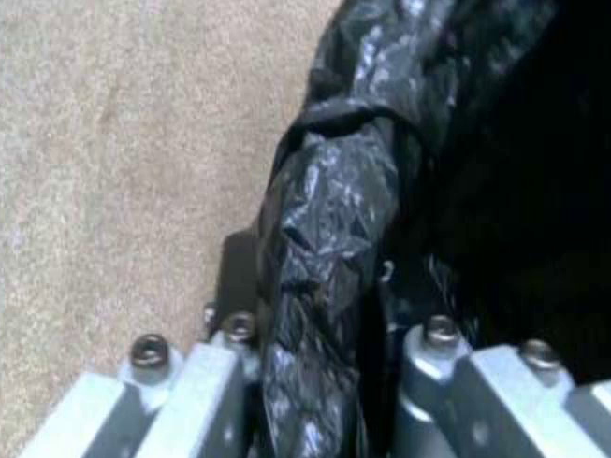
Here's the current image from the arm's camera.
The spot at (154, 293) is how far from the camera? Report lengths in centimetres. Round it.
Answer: About 34 centimetres from the camera.
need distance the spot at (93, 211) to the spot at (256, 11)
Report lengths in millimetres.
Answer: Close to 182 millimetres.
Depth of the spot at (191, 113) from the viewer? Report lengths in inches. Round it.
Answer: Estimated at 14 inches.
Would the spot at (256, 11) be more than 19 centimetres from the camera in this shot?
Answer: Yep
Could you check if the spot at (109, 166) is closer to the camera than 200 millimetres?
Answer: Nope
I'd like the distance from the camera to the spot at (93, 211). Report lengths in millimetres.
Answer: Its depth is about 339 millimetres.
